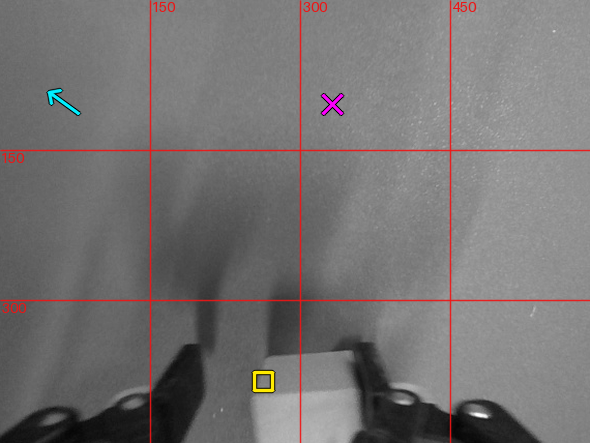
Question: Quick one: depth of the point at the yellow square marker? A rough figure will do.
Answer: 5 inches

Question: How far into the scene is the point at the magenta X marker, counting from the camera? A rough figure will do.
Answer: 6 inches

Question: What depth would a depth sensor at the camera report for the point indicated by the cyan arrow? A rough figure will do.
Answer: 6 inches

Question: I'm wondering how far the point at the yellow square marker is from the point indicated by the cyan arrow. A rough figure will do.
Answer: 6 inches

